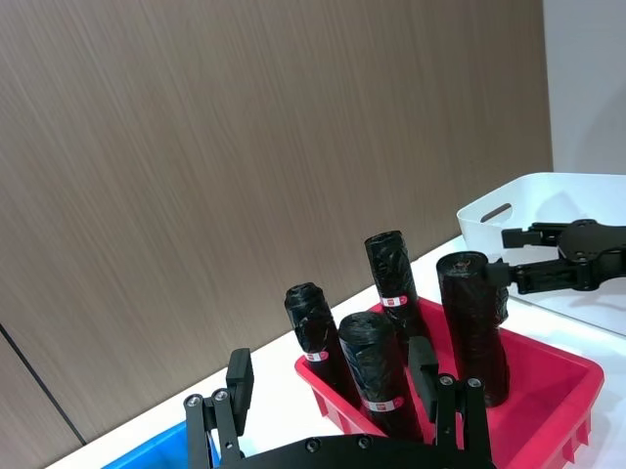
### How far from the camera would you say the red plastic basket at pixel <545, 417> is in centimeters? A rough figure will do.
35 cm

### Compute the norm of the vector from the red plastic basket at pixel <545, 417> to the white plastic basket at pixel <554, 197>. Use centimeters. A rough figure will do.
38 cm

